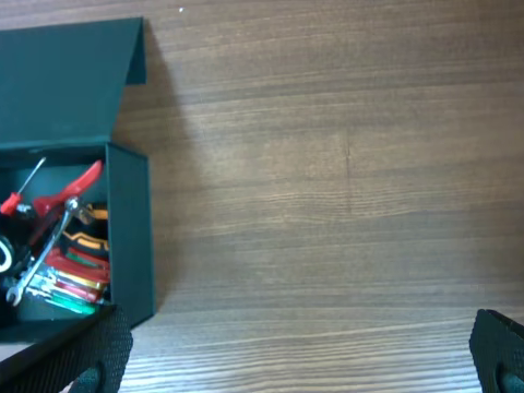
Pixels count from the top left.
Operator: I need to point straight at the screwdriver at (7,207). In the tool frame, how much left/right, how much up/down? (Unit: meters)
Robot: It's 0.305 meters left and 0.091 meters down.
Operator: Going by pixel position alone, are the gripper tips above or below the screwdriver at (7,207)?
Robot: In the image, the gripper tips are below the screwdriver at (7,207).
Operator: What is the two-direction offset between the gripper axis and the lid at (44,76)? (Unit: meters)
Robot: The gripper should go 0.272 meters left and 0.032 meters up.
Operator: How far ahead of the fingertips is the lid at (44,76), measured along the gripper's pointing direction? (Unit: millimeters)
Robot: 313 millimeters more.
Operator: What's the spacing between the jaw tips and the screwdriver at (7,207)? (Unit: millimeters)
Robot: Distance is 404 millimeters.
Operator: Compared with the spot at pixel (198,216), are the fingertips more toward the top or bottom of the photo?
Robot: The fingertips are closer to the bottom edge than the spot at pixel (198,216).
